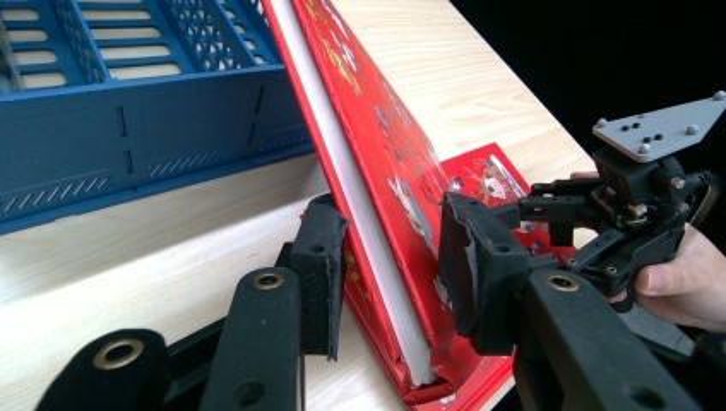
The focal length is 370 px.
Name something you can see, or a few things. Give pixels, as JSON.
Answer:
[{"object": "white page block", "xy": [377, 257]}]

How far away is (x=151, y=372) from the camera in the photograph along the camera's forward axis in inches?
2.06

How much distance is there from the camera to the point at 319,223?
0.089 meters

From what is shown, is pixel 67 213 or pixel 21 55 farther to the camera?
pixel 21 55

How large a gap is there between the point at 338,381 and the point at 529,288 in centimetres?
20.4

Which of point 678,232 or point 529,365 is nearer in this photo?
point 529,365

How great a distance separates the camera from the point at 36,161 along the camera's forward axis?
7.55 inches

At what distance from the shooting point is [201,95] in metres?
0.216

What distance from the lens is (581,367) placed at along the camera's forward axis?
0.166ft

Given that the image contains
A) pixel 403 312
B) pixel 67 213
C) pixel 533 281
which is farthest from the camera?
pixel 67 213

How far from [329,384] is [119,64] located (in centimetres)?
29.7

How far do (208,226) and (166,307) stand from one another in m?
0.061

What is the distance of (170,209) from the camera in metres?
0.259

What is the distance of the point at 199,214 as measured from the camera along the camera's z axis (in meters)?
0.265

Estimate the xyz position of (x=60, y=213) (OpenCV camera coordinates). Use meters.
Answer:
(-0.186, 0.005, 0.227)

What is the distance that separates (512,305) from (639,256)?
21.6cm

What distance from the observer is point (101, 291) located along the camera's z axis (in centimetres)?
21.8

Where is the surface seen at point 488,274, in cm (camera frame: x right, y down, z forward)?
(2.6, 1.4, 7.7)
